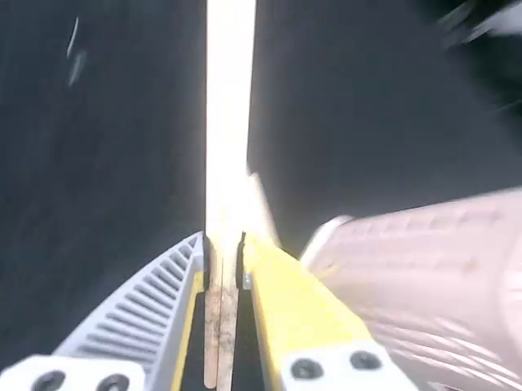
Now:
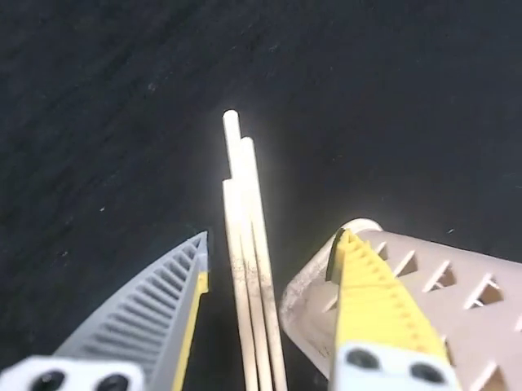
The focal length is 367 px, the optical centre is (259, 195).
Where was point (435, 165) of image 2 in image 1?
[391, 167]
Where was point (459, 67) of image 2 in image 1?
[391, 100]
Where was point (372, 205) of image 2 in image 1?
[352, 200]
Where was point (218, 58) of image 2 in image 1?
hidden
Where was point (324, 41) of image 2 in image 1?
[295, 102]
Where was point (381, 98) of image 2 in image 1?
[341, 129]
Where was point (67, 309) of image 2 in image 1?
hidden
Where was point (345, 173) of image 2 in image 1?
[327, 181]
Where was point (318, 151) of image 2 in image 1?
[306, 169]
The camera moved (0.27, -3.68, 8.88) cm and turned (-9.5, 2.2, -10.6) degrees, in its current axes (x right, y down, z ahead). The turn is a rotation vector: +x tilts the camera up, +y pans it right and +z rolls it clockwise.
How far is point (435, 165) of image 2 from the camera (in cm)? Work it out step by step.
Match in image 1: (391, 167)
Lens distortion: small
With the camera's turn undone = (391, 167) rotated by (9.5, -2.2, 10.6) degrees = (386, 130)
Disparity in x = 386 - 435 = -49 px
Pixels from centre = 386 - 259 = 127 px
Depth = (focal length * move right - pixels from centre * move ahead) / disparity = (367 * 0.27 - 127 * 8.88) / (-49) = (99.09 - 1127.76) / (-49) = -1028.67 / (-49) = 21.0 cm
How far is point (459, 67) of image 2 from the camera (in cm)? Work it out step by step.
Match in image 1: (391, 100)
Lens distortion: small
With the camera's turn undone = (391, 100) rotated by (9.5, -2.2, 10.6) degrees = (403, 60)
Disparity in x = 403 - 459 = -56 px
Pixels from centre = 403 - 259 = 144 px
Depth = (focal length * move right - pixels from centre * move ahead) / disparity = (367 * 0.27 - 144 * 8.88) / (-56) = (99.09 - 1278.72) / (-56) = -1179.63 / (-56) = 21.1 cm
